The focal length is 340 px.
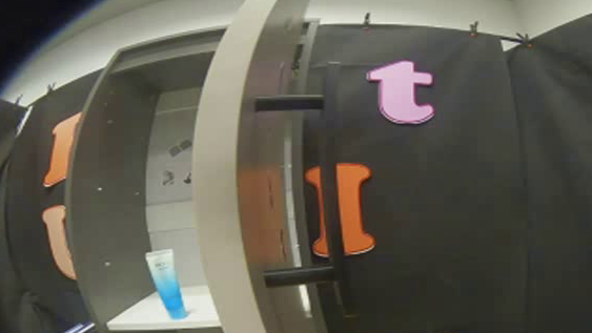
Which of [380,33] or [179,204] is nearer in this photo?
[179,204]

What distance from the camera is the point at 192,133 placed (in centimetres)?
85.8

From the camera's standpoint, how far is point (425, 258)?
0.967m

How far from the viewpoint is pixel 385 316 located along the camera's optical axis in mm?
946

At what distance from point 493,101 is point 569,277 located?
0.751 m

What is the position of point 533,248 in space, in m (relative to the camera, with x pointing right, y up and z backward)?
(0.766, -0.289, -0.895)

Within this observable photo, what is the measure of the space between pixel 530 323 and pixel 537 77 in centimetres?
102.1

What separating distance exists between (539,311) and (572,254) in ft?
0.890

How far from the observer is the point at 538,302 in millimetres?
819

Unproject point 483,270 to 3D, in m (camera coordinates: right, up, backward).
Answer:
(0.590, -0.377, -0.931)

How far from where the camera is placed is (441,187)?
1008mm

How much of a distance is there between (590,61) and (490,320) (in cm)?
106.3

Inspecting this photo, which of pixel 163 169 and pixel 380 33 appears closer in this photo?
pixel 163 169

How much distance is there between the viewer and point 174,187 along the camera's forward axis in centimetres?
82.5

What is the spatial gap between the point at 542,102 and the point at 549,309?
2.696 ft

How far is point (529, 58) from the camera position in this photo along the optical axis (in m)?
1.019

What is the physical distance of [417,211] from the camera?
99.9cm

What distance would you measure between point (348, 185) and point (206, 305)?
0.590m

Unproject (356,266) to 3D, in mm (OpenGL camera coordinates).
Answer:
(178, -344, -990)

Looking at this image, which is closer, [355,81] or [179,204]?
[179,204]

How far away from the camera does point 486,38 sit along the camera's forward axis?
114.0cm
